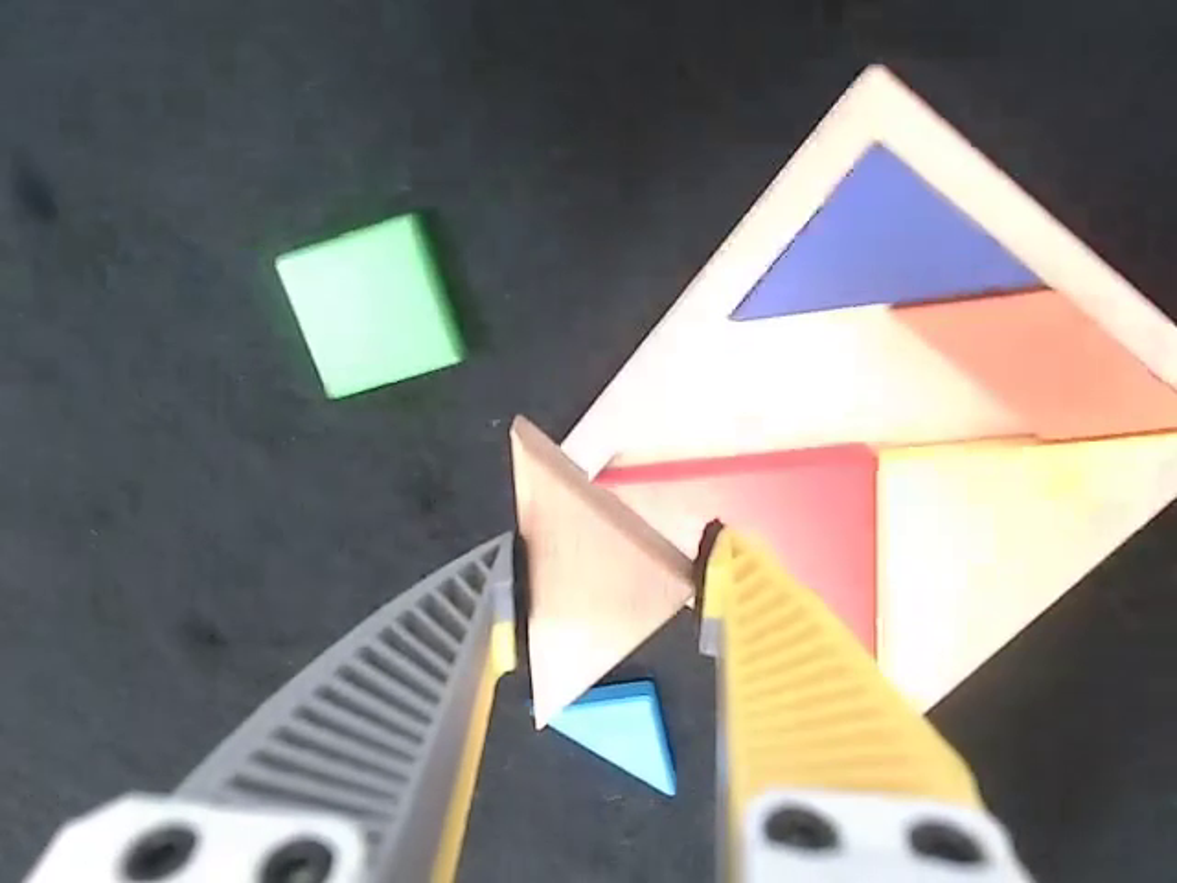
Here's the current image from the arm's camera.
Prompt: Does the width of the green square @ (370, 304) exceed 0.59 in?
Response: yes

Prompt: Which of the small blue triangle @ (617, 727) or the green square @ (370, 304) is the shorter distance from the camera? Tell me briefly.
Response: Closer: the green square

